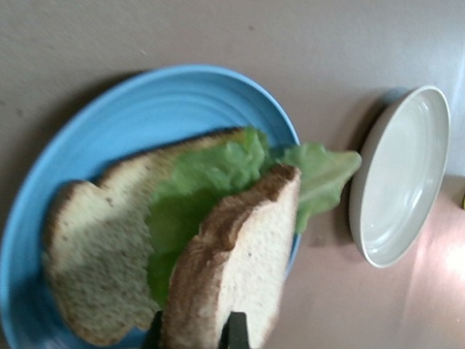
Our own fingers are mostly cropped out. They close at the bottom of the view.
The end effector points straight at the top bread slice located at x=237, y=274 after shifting 1.6 centimetres right and 2.8 centimetres up.
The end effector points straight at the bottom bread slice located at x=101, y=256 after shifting 5.1 centimetres left and 2.8 centimetres up.
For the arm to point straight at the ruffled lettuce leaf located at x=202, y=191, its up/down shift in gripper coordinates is 5.9 centimetres up.
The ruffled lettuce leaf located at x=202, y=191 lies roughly 7.0 centimetres from the fingertips.
